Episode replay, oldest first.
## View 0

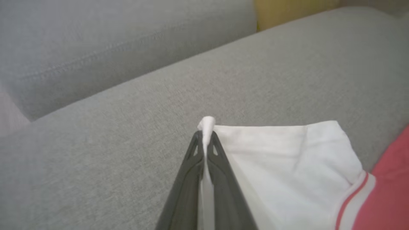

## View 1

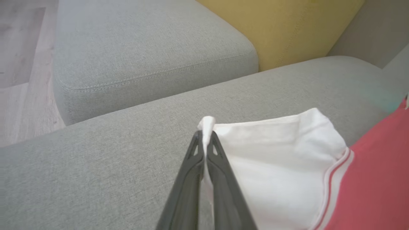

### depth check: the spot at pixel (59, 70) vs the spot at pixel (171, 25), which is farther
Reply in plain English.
The farther one is the spot at pixel (171, 25).

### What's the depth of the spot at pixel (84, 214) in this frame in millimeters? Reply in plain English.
I'd say 137 millimeters.

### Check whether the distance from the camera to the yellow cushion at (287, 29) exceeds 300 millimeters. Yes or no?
Yes.

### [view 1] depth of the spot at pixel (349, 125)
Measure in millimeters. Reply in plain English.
236 millimeters.

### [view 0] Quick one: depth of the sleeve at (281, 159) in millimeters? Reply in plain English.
Roughly 130 millimeters.

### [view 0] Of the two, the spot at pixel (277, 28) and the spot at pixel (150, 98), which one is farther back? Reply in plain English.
I think the spot at pixel (277, 28).

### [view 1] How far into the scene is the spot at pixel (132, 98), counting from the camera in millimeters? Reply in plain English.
Somewhere near 336 millimeters.

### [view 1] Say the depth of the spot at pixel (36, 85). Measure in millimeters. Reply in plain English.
Close to 730 millimeters.

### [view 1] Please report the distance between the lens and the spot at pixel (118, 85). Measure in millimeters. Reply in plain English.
It's about 320 millimeters away.

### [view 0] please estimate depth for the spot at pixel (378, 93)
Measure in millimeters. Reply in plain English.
Depth: 183 millimeters.

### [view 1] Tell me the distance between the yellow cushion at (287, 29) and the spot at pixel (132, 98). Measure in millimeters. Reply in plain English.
That's roughly 463 millimeters.

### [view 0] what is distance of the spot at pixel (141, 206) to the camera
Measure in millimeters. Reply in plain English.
It's about 114 millimeters away.

